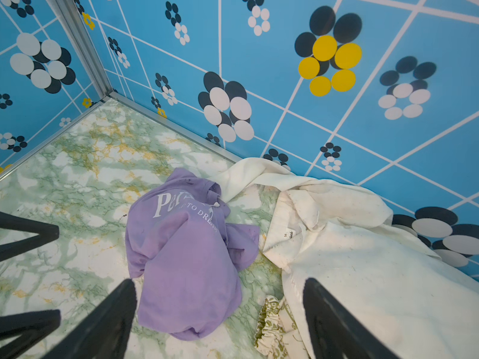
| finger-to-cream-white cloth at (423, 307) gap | 36cm |
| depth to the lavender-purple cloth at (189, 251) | 29cm |
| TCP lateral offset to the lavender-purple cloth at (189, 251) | 4cm to the left |
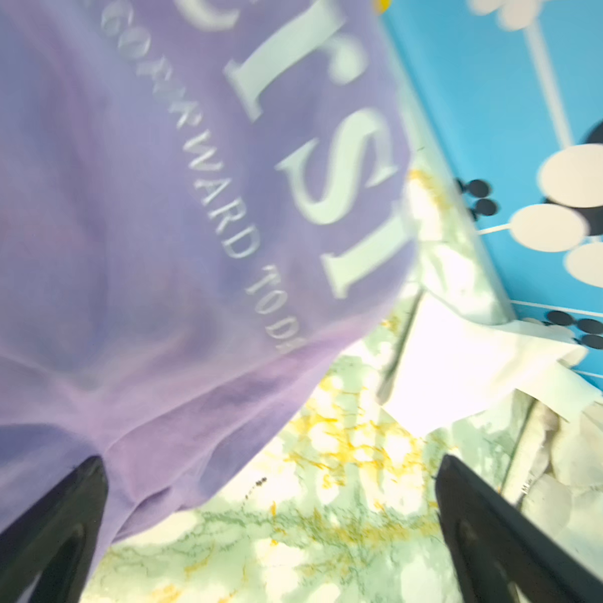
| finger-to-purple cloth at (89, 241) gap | 8cm |
